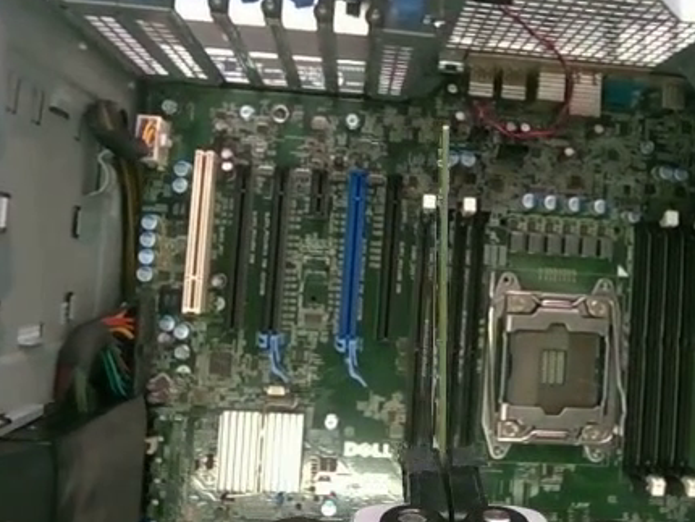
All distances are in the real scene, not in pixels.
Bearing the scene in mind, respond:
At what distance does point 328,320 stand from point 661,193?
0.672 feet

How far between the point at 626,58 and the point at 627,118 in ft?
0.182

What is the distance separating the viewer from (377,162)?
0.355 m

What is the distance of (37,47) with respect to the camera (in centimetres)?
24.8

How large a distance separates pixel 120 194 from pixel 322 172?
106 mm

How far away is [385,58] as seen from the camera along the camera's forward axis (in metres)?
0.280

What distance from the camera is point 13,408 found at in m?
0.256

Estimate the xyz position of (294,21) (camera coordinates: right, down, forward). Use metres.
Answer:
(-0.021, -0.095, 0.252)

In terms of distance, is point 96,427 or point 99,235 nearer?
point 96,427

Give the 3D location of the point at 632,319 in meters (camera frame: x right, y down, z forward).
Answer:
(0.162, 0.033, 0.350)

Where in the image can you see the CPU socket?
(553, 366)

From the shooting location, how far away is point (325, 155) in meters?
0.355

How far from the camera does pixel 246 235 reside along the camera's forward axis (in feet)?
1.143

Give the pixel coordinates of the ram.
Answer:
[443,286]

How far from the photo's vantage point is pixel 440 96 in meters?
0.354

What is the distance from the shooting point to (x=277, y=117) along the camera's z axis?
1.162 ft

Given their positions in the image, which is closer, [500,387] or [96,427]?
[96,427]

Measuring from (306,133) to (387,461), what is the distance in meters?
0.186
